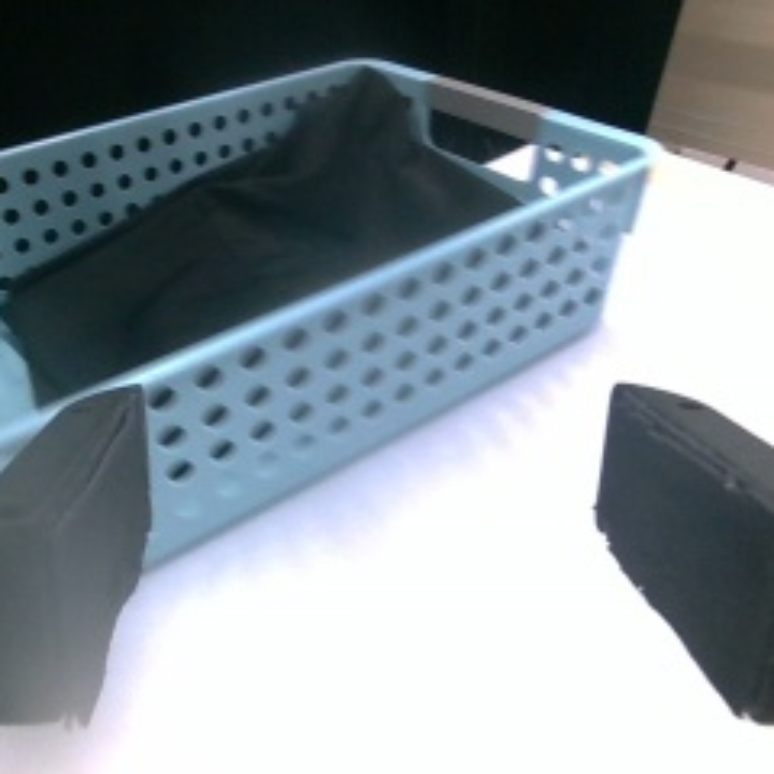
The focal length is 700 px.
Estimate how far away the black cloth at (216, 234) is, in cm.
36.4
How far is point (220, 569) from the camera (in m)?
0.24
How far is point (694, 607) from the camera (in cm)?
8.1
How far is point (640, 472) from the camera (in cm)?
9.0
